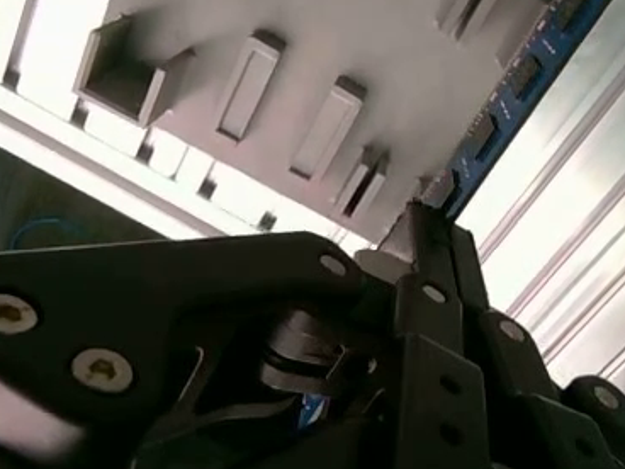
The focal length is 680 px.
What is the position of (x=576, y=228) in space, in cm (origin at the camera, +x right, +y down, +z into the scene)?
(15.2, -0.4, 37.7)

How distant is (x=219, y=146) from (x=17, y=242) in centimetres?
116.9

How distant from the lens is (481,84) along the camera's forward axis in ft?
1.13

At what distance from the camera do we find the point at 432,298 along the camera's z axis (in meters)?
0.12

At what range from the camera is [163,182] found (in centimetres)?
40.8

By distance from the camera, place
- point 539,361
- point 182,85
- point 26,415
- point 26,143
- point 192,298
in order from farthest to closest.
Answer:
point 26,143
point 182,85
point 539,361
point 192,298
point 26,415

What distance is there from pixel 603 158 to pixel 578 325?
0.358 ft

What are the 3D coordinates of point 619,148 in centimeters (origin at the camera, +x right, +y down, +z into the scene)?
(16.5, -4.7, 35.3)

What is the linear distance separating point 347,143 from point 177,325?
0.29 metres

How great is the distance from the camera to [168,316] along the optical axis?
0.292 ft

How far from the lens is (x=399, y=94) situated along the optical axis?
0.35m

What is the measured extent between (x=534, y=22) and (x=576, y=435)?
0.883 feet

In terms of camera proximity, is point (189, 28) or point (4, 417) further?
point (189, 28)

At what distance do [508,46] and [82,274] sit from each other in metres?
0.29

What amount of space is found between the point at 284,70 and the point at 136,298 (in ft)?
0.93

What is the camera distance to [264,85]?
1.165 feet

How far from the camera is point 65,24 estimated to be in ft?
1.23

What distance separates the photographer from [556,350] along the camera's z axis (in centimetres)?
41.6

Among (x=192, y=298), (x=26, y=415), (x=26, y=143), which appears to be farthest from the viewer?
(x=26, y=143)

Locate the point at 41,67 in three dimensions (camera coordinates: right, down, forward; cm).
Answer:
(-14.5, -8.9, 38.8)

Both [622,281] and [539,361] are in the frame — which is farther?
[622,281]

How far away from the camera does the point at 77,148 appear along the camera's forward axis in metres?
0.41

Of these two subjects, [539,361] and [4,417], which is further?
[539,361]
